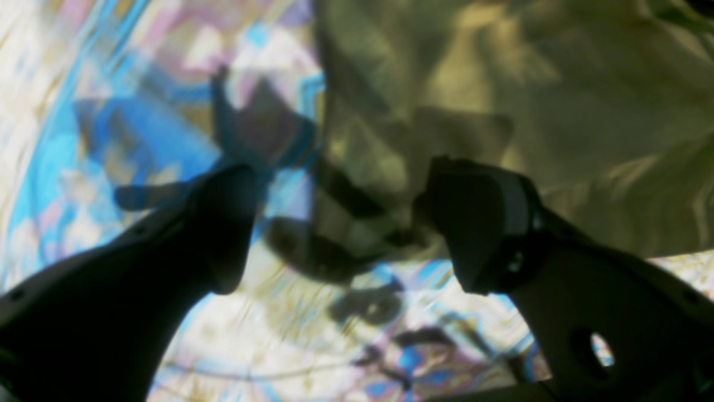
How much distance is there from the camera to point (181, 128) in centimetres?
11.3

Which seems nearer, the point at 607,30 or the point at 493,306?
the point at 607,30

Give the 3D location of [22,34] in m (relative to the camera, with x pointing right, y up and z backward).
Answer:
(-0.110, 0.055, -0.095)

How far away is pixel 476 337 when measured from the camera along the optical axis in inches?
7.21

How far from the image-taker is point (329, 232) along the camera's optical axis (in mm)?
139

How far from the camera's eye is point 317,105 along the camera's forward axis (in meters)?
0.117

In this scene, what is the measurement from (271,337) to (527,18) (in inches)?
7.30

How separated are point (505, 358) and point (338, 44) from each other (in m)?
0.205

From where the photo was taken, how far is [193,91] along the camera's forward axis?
0.109 m

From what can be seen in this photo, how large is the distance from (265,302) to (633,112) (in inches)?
7.56

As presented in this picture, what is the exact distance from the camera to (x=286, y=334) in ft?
0.517

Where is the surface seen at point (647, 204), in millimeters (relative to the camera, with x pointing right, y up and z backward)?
(137, 0, -144)

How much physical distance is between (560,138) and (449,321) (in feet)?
0.369

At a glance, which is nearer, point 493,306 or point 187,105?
point 187,105

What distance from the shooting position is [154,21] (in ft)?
0.326

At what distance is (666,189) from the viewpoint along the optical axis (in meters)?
0.152

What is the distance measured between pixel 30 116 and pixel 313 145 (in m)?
0.099

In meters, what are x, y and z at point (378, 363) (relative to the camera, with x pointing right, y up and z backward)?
(0.009, -0.093, -0.177)

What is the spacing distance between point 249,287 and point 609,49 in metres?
0.190

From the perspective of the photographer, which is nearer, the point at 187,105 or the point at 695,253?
the point at 187,105

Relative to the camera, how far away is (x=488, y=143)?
11.7 cm
